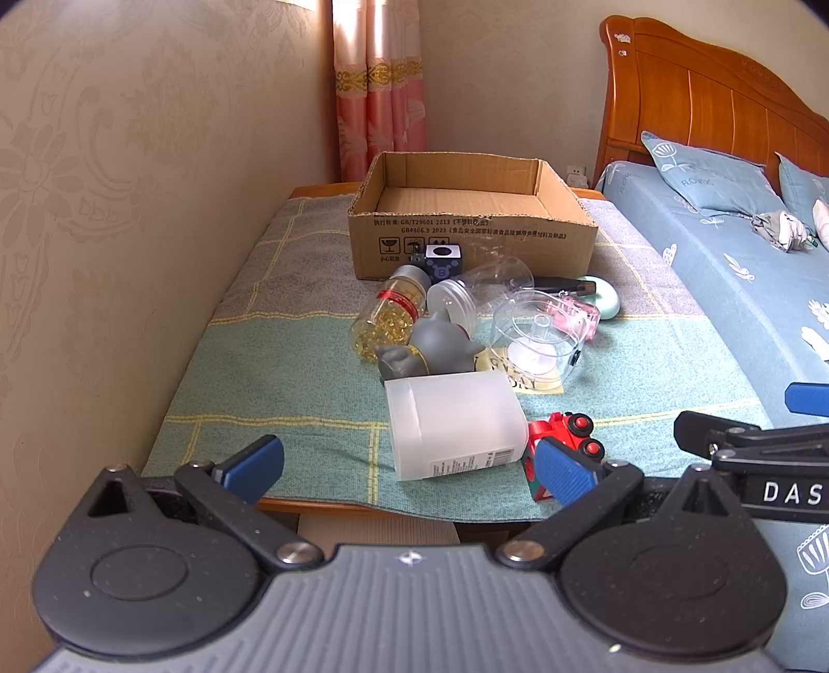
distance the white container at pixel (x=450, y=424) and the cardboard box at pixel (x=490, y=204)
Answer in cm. 40.6 cm or so.
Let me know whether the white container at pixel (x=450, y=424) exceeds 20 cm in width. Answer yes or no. no
